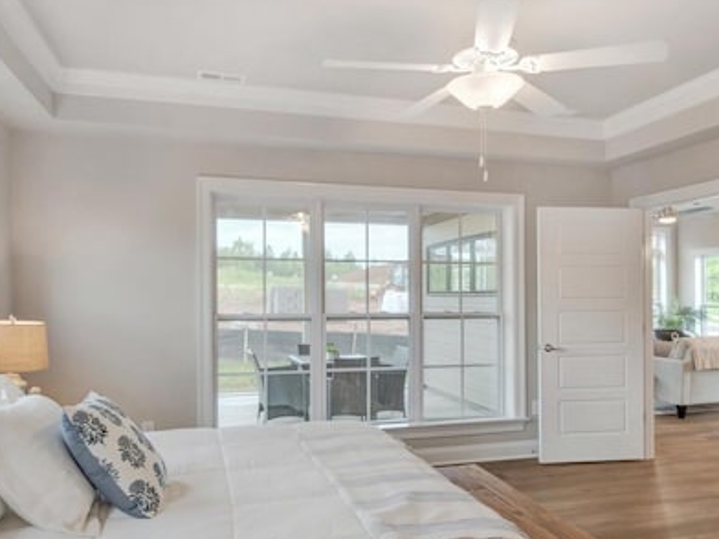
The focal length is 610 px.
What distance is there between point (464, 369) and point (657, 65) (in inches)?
98.2

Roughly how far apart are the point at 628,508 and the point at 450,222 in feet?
7.70

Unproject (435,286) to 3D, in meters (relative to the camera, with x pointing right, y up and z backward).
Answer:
(0.60, -0.14, -4.70)

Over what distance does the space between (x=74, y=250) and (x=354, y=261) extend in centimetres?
188

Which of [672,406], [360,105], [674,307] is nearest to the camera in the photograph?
[360,105]

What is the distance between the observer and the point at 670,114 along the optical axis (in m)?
4.05

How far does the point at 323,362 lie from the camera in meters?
4.42

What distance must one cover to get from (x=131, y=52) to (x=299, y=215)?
152 cm

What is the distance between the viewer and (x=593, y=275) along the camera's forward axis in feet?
15.0

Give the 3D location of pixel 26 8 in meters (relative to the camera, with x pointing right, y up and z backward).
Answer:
(-1.54, 1.21, -2.93)

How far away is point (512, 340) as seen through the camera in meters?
4.72

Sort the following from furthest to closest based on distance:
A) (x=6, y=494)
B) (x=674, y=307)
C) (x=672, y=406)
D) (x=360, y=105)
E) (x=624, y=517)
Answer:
(x=674, y=307), (x=672, y=406), (x=360, y=105), (x=624, y=517), (x=6, y=494)

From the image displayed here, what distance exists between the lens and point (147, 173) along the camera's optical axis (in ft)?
13.6

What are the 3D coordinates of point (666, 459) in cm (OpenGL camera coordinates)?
(239, -148, -458)

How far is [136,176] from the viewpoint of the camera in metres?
4.12

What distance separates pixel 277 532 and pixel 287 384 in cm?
288

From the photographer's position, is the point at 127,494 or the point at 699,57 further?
the point at 699,57

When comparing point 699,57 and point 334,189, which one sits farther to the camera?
point 334,189

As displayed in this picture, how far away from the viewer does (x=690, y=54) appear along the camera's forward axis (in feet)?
11.0

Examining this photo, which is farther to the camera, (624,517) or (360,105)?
(360,105)

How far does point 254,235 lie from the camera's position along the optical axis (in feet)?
14.4

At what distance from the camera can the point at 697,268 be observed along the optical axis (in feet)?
30.4

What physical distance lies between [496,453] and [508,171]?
2212 mm
